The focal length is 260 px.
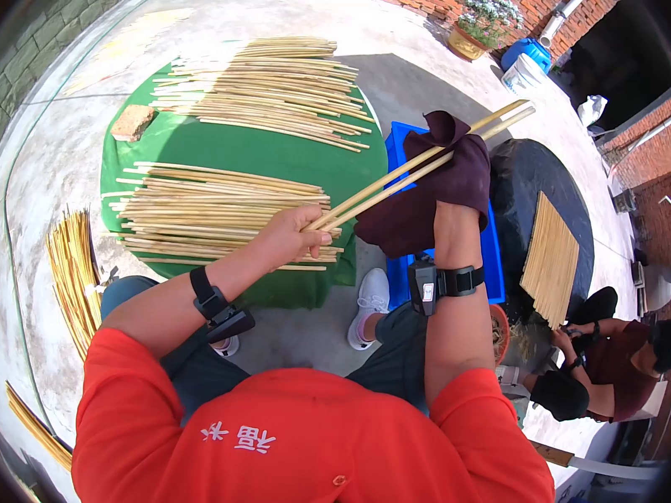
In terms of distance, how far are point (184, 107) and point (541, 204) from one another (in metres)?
1.35

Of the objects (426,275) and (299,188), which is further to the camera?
(299,188)

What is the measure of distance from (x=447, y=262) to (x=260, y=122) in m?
0.60

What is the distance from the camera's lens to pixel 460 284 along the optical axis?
0.29 meters

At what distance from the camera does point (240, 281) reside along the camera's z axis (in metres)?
0.29

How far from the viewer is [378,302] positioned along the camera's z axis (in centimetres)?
74.5

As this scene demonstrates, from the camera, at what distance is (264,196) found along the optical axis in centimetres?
57.6

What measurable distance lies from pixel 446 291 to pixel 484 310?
0.06m

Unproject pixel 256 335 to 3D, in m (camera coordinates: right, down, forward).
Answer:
(-0.236, 0.250, 0.714)

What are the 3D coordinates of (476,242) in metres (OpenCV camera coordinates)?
(0.181, -0.011, 0.296)

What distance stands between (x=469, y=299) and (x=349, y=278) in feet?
1.75

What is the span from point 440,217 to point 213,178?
511 millimetres

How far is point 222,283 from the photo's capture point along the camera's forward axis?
0.921 feet

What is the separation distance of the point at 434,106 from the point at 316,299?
3.698 feet

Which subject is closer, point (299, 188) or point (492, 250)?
point (299, 188)

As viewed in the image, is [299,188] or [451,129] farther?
[299,188]

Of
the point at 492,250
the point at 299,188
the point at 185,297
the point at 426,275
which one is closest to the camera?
the point at 185,297

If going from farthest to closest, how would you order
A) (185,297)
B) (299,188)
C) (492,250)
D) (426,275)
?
(492,250) → (299,188) → (426,275) → (185,297)

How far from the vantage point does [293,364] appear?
2.360 feet

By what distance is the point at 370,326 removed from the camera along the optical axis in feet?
2.29

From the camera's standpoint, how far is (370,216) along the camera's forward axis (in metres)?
0.51

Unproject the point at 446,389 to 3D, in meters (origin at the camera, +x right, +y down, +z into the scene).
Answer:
(0.141, 0.175, 0.270)

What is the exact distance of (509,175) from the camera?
0.83 meters
